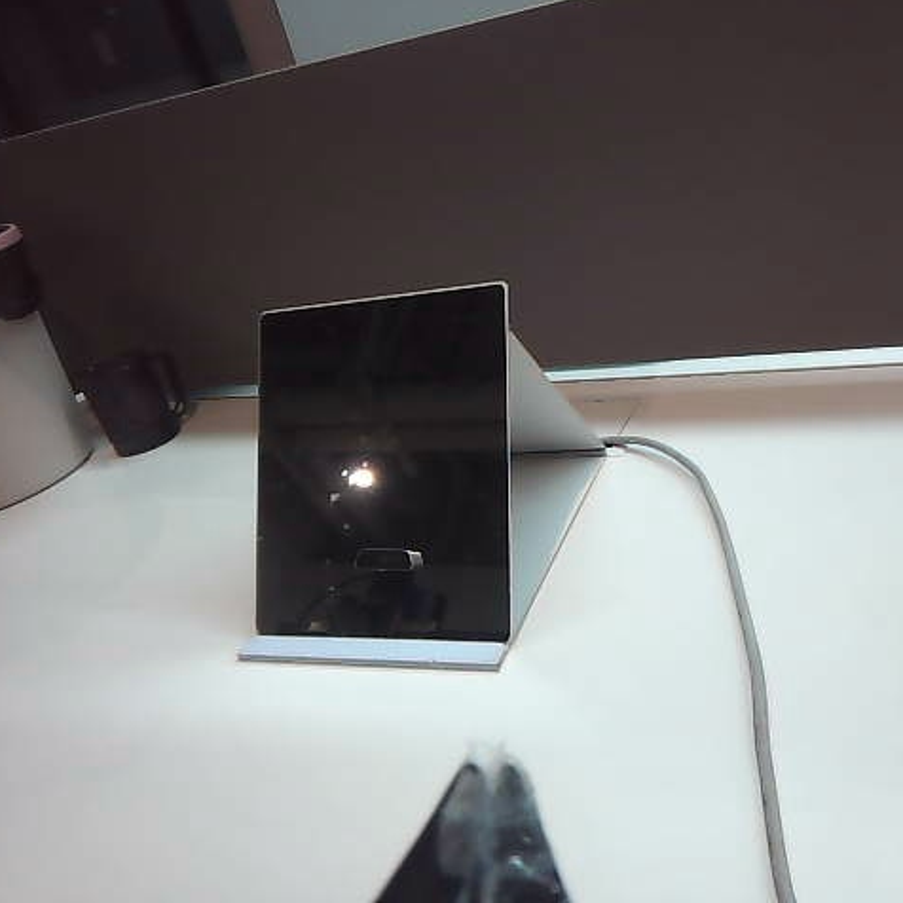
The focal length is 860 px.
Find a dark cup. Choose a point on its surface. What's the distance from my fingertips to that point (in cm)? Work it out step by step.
Where the fingertips would meet: at (484, 780), depth ≈ 9.6 cm
Dark cup: at (133, 389), depth ≈ 95.5 cm
Ahead = object depth − fingertip depth = 95.5 − 9.6 = 85.9 cm
Right of the fingertips ≈ -46.6 cm
Down from the fingertips ≈ -9.8 cm
Straight-line distance = √(ahead² + right² + down²) = √(85.9² + (-46.6)² + (-9.8)²) = 98.2 cm
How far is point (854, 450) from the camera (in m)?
0.65
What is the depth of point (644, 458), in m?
0.71
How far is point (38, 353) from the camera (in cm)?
92.3
